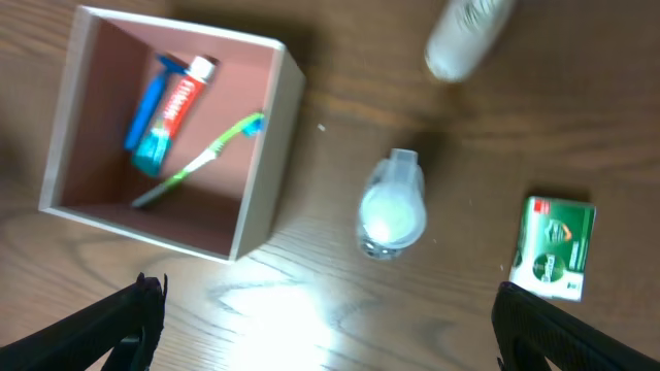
Q: If a photographer sorted just the bottle at (393, 211) and the green packet at (558, 220) into near and far layers, would the bottle at (393, 211) go in the background or the foreground?
A: the foreground
Q: If you traced a finger across the picture starting from its left side, would it hit the bottle at (393, 211) after the green packet at (558, 220)?
A: no
Q: In image coordinates where x increases rightward, what sign, positive or negative, does the horizontal displacement from the green packet at (558, 220) to the bottle at (393, 211) have?
A: negative
Q: Moving straight from the camera at a steady speed, which of the bottle at (393, 211) or the green packet at (558, 220) would be reached sooner?
A: the bottle
